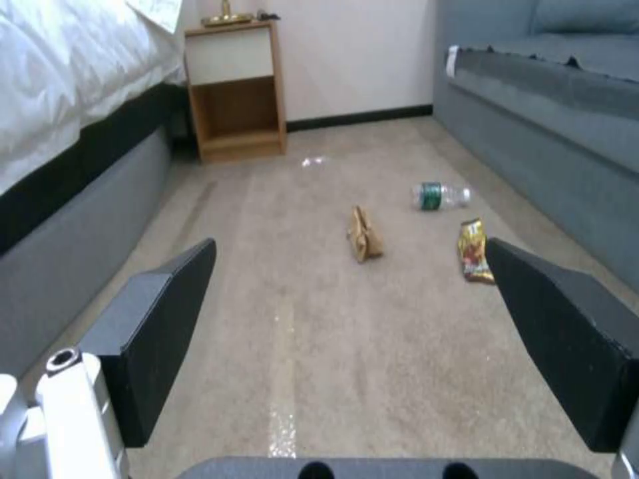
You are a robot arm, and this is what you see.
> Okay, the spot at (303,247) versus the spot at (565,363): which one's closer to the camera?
The spot at (565,363).
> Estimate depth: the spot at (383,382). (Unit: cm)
56.6 cm.
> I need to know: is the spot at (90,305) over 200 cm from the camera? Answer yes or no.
No.
